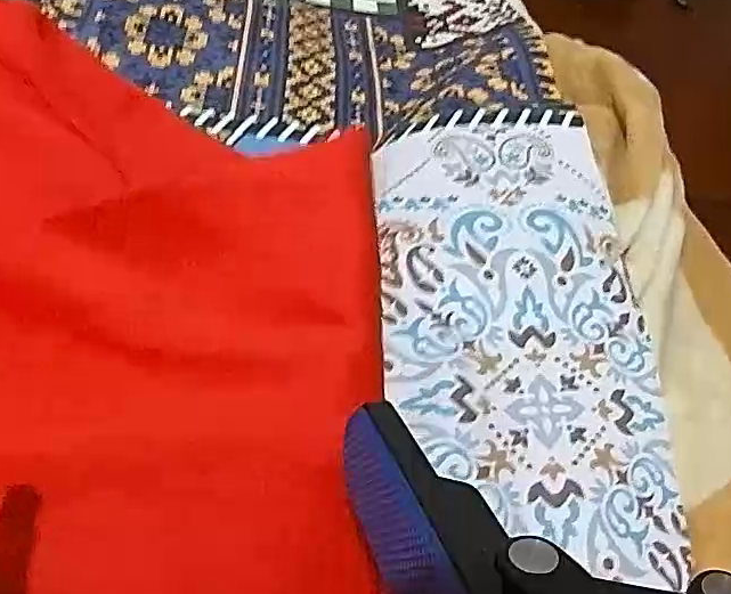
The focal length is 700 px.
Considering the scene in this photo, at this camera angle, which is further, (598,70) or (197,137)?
(598,70)

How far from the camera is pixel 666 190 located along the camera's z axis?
0.304m

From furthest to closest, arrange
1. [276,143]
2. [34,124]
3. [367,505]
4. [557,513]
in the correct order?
[276,143]
[34,124]
[557,513]
[367,505]

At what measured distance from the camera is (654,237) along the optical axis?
283mm

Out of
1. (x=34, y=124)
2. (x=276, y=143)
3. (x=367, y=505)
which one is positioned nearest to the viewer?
(x=367, y=505)

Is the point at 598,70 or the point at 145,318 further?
the point at 598,70

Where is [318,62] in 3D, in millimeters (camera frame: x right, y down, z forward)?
(-20, -119, 345)

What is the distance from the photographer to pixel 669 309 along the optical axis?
0.267 meters

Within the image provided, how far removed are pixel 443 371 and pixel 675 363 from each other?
0.116 meters

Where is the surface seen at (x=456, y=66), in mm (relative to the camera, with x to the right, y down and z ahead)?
(50, -111, 336)

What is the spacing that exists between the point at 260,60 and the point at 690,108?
3.705ft

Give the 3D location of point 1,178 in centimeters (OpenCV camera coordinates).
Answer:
(-14.0, -4.6, 24.3)

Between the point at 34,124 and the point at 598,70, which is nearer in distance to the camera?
the point at 34,124

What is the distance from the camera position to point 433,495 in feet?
0.307

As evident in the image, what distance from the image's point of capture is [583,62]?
0.336 metres

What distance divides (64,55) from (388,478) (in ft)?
0.861

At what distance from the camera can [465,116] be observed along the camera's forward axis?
0.936ft

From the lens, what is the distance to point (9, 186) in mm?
242

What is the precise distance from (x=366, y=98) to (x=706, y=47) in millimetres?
1315

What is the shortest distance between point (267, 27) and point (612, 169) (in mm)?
190

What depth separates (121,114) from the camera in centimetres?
28.0

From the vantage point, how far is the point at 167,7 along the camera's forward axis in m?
0.328

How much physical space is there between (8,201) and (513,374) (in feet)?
0.630
